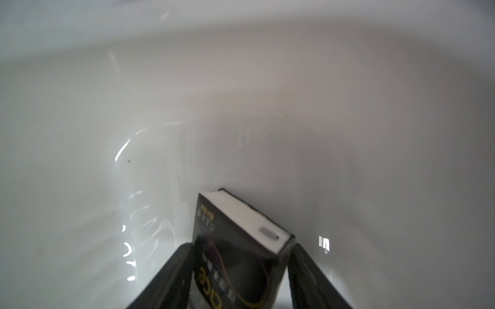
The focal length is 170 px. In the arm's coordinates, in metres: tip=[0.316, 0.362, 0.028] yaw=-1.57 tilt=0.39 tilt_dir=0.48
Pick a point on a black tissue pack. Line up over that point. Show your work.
Black tissue pack: pixel (228, 225)
Spot straight below the gripper: (243, 253)
Gap right in the picture: about -0.004 m
Gap up in the picture: about 0.023 m
Picture right, in the arm's axes = (cos(yaw), sin(yaw)) = (cos(-1.57), sin(-1.57)) = (0.001, -1.000)
Picture up, in the arm's axes = (-sin(yaw), cos(yaw)) = (1.000, 0.001)
Move = gap right * picture right + gap up * picture up = -0.004 * (0.001, -1.000) + 0.023 * (1.000, 0.001) = (0.023, 0.004) m
Goal = tip + move = (0.316, 0.362) + (0.023, 0.004) = (0.339, 0.366) m
Length of the move = sqrt(0.023^2 + 0.004^2) = 0.023 m
Lined up before moving (within 0.02 m)? 0.023 >= 0.02, so no
